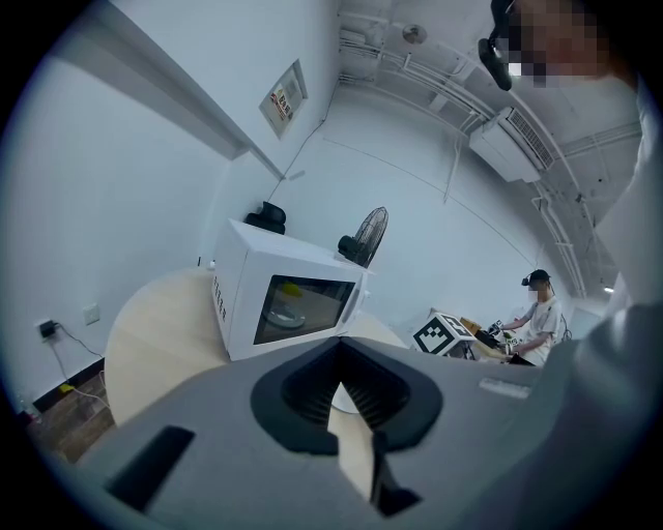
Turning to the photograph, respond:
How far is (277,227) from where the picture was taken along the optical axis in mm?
1537

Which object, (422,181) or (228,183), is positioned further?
(422,181)

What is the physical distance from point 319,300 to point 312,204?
149.7 cm

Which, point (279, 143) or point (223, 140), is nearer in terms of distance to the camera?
point (223, 140)

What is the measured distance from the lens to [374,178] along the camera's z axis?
1613mm

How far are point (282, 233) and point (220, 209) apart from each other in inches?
28.51

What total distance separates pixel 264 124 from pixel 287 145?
43.2 centimetres

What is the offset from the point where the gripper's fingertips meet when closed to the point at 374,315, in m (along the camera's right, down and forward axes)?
(0.473, 0.588, 1.711)

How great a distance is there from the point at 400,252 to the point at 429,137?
62.14 inches

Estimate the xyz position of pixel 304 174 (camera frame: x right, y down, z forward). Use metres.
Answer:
(-0.352, -1.006, 1.621)

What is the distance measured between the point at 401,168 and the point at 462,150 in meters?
1.06

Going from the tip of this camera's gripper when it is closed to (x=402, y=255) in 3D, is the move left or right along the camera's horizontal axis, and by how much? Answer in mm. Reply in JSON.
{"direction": "right", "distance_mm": 766}

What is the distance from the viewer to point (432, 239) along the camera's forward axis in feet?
5.51

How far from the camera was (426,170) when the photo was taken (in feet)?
5.17

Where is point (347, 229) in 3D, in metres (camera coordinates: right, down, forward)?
(0.137, -0.369, 1.687)

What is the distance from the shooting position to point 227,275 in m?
0.30

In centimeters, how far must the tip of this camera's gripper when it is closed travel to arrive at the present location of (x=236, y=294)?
23.0

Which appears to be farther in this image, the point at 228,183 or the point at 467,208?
the point at 467,208

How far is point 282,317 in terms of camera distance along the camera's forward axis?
0.31 meters

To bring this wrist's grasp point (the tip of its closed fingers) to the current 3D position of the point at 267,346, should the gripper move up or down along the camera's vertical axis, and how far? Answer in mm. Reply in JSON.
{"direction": "down", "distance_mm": 133}

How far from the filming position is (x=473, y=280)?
1.73m

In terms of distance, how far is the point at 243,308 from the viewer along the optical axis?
0.791 ft

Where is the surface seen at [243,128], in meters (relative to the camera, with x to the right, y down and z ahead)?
(-0.561, -0.828, 0.705)

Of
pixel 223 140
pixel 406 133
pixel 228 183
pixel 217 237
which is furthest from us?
pixel 406 133

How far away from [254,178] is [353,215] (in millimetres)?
1049

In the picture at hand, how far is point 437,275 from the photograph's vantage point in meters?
1.74

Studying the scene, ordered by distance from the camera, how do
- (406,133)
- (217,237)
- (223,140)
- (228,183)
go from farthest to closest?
(406,133) > (217,237) > (228,183) > (223,140)
